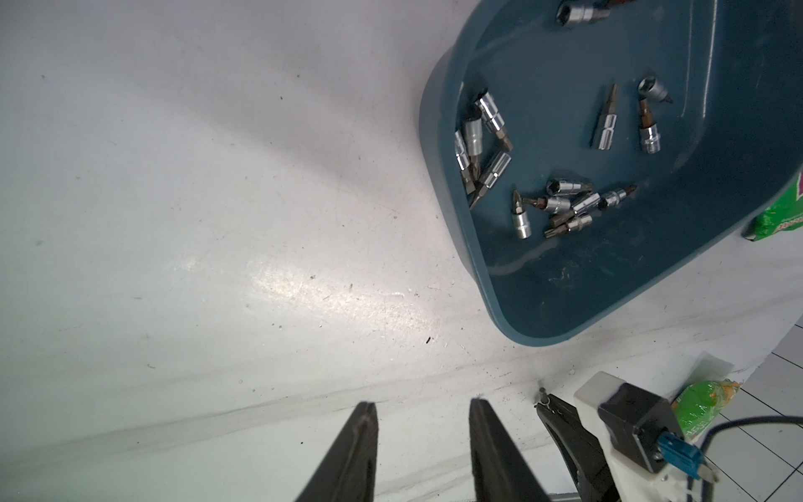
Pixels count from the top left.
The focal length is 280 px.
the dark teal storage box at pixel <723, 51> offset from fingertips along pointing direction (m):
0.168
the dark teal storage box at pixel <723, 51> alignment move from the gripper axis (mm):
218 right, 116 up
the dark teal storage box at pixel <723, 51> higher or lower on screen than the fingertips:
higher
